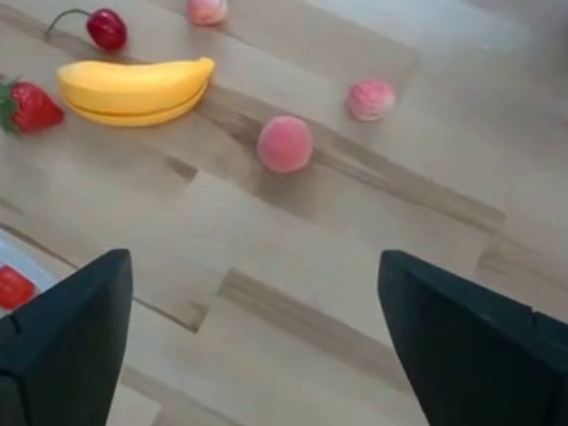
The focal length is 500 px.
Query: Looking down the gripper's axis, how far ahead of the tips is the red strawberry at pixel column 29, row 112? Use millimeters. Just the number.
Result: 194
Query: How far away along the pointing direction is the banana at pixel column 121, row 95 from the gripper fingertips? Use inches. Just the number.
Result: 7.6
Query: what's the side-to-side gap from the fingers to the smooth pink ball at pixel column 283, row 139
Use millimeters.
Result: 24 right
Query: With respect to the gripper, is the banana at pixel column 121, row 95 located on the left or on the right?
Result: left
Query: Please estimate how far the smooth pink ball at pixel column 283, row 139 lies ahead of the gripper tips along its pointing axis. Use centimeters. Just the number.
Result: 18.0
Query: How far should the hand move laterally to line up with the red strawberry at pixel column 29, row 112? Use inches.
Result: 4.9 left
